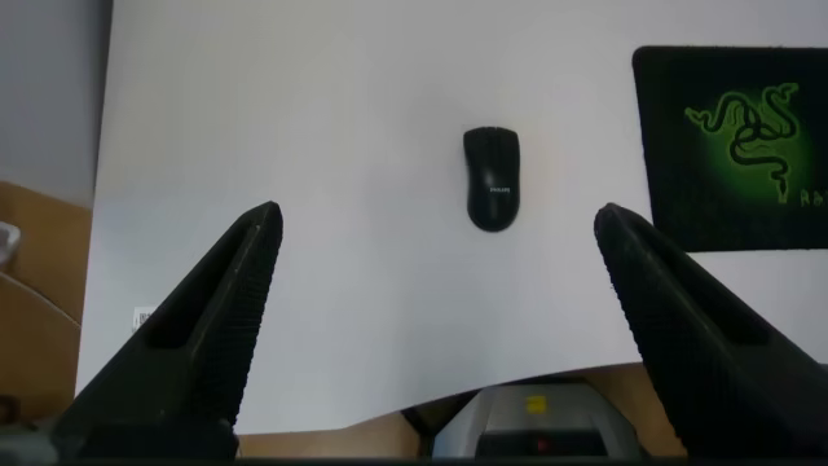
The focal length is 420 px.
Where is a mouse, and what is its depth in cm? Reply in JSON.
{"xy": [489, 143], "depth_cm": 43.0}
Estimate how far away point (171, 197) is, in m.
0.429
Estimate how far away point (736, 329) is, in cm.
7.8
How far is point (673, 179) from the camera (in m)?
0.470
